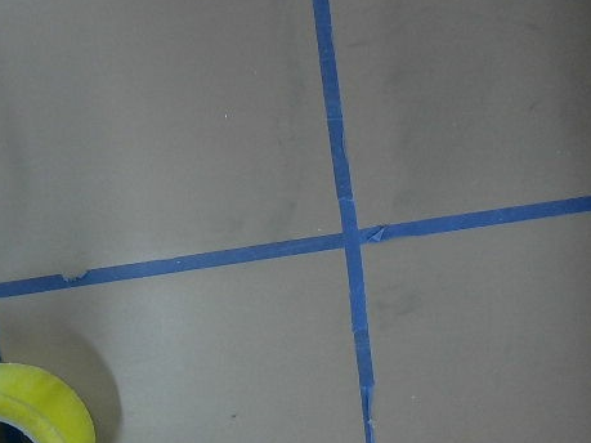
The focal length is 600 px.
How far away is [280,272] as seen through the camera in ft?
1.286

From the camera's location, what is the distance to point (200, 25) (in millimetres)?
371

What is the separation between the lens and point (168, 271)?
1.268 ft

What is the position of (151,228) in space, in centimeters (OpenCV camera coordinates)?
(-9.3, 0.5, 38.3)

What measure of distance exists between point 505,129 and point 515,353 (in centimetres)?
14.9

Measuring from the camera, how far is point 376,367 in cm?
40.4

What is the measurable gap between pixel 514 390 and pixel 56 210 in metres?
0.329

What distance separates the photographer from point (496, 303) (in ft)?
1.330

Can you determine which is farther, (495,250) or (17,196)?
(495,250)

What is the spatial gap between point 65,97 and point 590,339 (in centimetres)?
37.9

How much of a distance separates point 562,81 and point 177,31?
0.243m

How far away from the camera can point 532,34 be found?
387 mm

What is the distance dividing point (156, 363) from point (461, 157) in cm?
24.1

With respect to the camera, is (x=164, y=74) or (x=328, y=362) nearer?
(x=164, y=74)

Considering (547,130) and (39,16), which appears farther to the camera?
(547,130)

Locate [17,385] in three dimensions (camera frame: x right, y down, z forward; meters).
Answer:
(-0.172, 0.102, 0.357)

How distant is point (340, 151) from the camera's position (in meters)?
0.386

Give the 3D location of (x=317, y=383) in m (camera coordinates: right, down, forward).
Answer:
(0.015, 0.110, 0.403)

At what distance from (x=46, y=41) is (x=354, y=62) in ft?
0.623

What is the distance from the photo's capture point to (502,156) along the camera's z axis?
39.4 centimetres

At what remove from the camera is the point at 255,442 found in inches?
15.92
